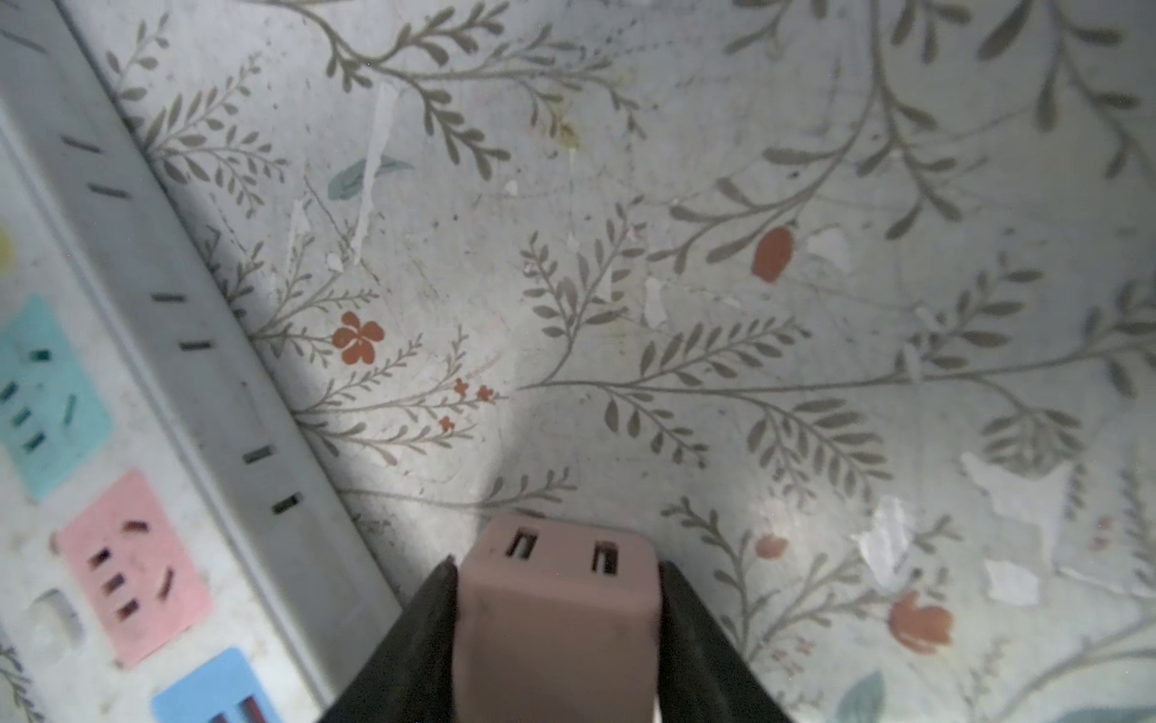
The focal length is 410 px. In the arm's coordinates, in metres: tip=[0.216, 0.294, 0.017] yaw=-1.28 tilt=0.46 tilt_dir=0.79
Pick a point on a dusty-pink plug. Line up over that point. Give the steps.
Dusty-pink plug: at (557, 613)
Spot straight below the gripper: (552, 583)
Error right in the picture ~ 0.005 m
Error up in the picture ~ 0.007 m (as if seen from straight overhead; perspective puts the point's pixel below the landing spot)
Picture right, in the arm's axes = (cos(yaw), sin(yaw)) = (cos(-1.28), sin(-1.28)) = (0.287, -0.958)
Picture up, in the arm's axes = (-sin(yaw), cos(yaw)) = (0.958, 0.287)
Move = error right * picture right + error up * picture up = 0.005 * (0.287, -0.958) + 0.007 * (0.958, 0.287) = (0.008, -0.003) m
New position = tip + move = (0.216, 0.294) + (0.008, -0.003) = (0.224, 0.291) m
Length of the move = sqrt(0.008**2 + (-0.003)**2) = 0.009 m
Lined up already (within 0.02 m)? 0.009 < 0.02, so yes
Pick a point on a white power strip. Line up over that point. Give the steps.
White power strip: at (187, 350)
Spot straight below the gripper: (552, 583)
Error right in the picture ~ -0.086 m
Error up in the picture ~ 0.051 m
Picture right, in the arm's axes = (cos(yaw), sin(yaw)) = (cos(-1.28), sin(-1.28)) = (0.287, -0.958)
Picture up, in the arm's axes = (-sin(yaw), cos(yaw)) = (0.958, 0.287)
Move = error right * picture right + error up * picture up = -0.086 * (0.287, -0.958) + 0.051 * (0.958, 0.287) = (0.024, 0.097) m
New position = tip + move = (0.216, 0.294) + (0.024, 0.097) = (0.240, 0.391) m
Length of the move = sqrt(0.024**2 + 0.097**2) = 0.100 m
Lined up already (within 0.02 m)? 0.100 >= 0.02, so no
